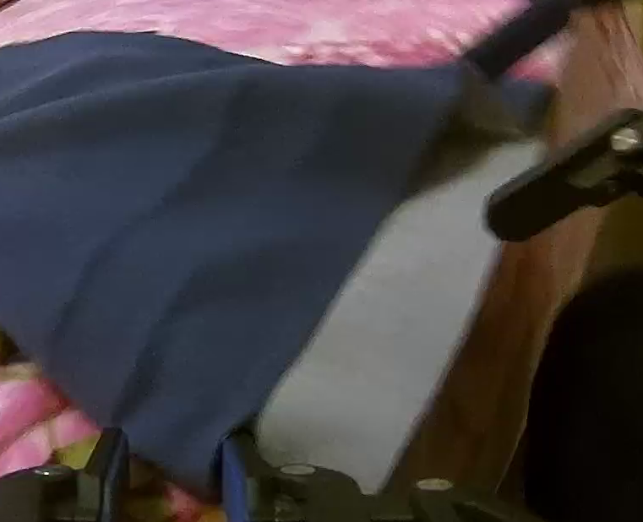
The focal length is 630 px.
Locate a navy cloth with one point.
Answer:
(106, 190)

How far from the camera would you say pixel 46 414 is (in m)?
0.178

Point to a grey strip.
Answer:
(403, 300)

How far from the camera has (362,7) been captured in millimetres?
471

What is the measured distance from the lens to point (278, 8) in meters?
0.499

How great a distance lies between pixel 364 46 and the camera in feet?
1.305

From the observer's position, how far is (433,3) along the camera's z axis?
46.4 centimetres

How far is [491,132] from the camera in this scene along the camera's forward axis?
253mm
